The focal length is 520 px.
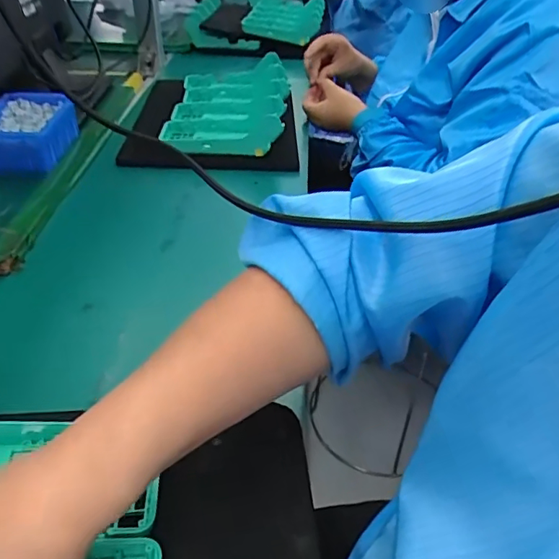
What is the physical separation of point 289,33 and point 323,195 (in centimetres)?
101.0

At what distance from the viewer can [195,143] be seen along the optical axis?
0.719m

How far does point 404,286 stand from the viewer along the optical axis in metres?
0.256

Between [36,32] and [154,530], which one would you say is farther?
[36,32]

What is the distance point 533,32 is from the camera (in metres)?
0.604

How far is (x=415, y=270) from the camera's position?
0.835 feet

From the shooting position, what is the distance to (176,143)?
72.3 cm

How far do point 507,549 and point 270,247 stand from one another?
18.8 centimetres

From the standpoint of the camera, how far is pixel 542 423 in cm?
21.6

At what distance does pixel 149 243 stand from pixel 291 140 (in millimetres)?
263

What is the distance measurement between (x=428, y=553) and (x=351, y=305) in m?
0.122

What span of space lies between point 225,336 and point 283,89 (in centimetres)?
62.7

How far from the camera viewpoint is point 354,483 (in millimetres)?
1121

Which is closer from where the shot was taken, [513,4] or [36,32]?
[513,4]

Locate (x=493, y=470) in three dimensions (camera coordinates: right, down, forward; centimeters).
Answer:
(9.5, 8.5, 22.9)

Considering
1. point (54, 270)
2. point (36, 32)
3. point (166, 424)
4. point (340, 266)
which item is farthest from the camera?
point (36, 32)

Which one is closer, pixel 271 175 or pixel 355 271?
pixel 355 271

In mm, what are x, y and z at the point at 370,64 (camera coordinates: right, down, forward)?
(173, -408, 983)

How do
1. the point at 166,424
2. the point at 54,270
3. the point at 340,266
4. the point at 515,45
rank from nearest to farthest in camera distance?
the point at 166,424 → the point at 340,266 → the point at 54,270 → the point at 515,45

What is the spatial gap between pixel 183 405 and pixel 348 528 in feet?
1.005

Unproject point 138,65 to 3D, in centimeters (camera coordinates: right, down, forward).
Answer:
(-26.9, -40.9, 99.0)

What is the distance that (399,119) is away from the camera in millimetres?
766

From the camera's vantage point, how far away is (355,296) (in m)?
0.280
